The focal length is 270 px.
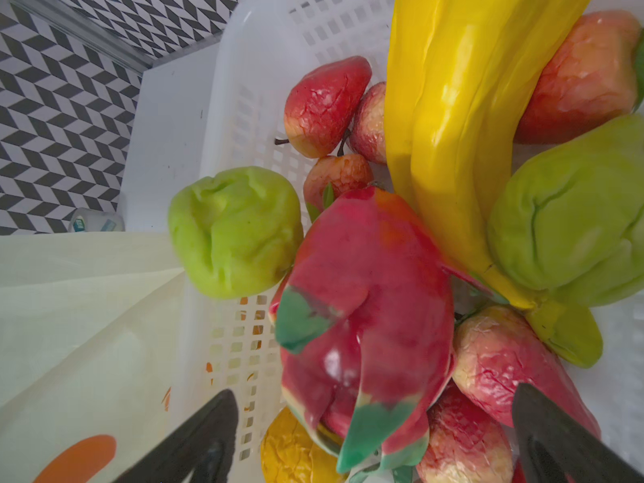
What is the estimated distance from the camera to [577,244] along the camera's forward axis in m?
0.08

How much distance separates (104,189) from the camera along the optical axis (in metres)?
0.63

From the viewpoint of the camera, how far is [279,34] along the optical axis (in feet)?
0.62

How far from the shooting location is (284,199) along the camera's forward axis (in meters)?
0.15

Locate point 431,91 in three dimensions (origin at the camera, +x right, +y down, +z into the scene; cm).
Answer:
(4.6, -5.9, 10.9)

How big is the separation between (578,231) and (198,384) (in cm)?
21.6

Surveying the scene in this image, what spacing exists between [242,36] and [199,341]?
19.3 centimetres

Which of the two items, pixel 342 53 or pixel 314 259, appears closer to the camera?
pixel 314 259

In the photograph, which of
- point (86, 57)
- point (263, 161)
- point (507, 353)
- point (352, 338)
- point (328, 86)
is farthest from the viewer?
point (86, 57)

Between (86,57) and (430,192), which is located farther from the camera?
(86,57)

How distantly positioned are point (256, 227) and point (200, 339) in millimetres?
94

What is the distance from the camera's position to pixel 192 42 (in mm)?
523

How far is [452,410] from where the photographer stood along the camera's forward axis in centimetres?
13.2

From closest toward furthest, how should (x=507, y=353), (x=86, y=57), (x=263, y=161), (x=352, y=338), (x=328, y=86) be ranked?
(x=352, y=338), (x=507, y=353), (x=328, y=86), (x=263, y=161), (x=86, y=57)

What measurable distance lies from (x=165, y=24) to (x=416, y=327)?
2.005ft

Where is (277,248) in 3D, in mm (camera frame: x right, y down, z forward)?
(-21, 4, 141)

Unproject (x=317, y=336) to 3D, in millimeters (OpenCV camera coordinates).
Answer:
(-1, 29, 88)

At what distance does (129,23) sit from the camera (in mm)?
530

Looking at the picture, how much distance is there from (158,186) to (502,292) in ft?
1.75

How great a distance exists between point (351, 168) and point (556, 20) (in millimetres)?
120

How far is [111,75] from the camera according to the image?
618 mm

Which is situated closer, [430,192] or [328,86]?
[430,192]

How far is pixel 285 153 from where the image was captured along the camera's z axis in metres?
0.23
